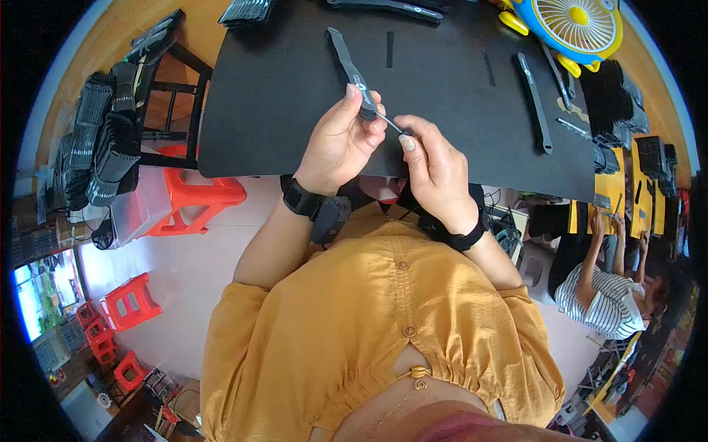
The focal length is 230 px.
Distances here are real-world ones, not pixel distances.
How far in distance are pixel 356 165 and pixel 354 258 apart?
0.12 meters

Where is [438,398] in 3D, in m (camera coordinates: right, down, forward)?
(0.068, 0.148, 0.145)

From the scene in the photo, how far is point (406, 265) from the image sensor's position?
0.830 ft

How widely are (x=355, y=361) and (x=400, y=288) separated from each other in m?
0.10

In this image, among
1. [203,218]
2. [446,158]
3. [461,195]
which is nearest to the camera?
[446,158]

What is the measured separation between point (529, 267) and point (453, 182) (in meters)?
1.04

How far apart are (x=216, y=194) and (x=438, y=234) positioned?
3.071ft

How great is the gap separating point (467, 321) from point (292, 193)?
0.25m

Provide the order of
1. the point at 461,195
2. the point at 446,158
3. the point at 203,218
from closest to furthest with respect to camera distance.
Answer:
the point at 446,158, the point at 461,195, the point at 203,218

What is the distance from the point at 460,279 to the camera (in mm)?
234

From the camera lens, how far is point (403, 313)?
0.22m

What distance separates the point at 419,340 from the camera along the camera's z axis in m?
0.19

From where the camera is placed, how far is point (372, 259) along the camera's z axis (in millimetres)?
256

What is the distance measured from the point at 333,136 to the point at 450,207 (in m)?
0.16

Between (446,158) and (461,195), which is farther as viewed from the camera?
(461,195)

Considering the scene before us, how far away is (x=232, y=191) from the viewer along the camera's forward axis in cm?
92.1

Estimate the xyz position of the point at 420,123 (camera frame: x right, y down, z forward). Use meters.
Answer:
(0.065, -0.111, 0.216)

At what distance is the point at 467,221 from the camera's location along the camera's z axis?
10.53 inches

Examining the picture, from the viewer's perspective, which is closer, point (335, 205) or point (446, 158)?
point (446, 158)

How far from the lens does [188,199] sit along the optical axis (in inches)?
29.40

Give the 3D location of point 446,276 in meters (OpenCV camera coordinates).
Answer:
(0.097, 0.054, 0.232)

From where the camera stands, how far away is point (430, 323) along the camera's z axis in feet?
0.66
